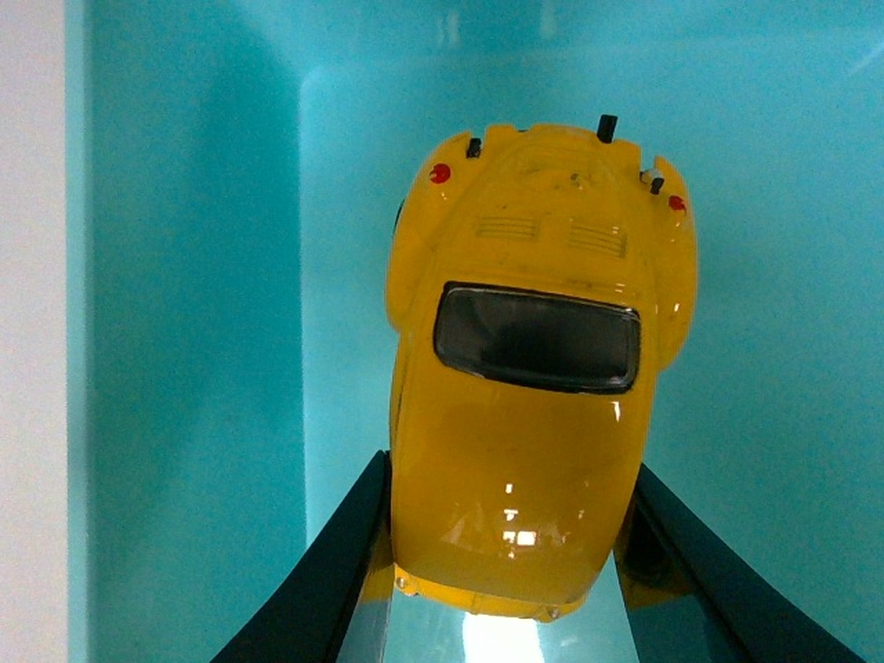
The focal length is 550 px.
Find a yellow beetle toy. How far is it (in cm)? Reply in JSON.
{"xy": [532, 359], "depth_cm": 7.2}
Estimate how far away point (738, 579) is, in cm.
6.8
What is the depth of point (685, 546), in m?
0.072
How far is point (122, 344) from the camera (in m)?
0.113
